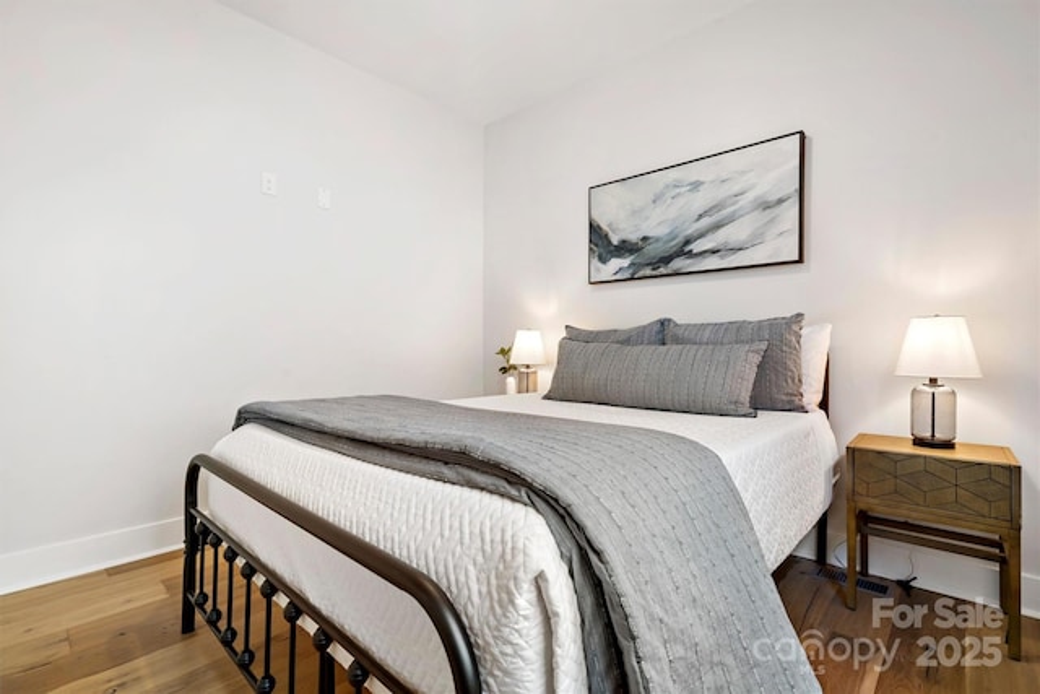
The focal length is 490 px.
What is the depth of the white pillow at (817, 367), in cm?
208.4
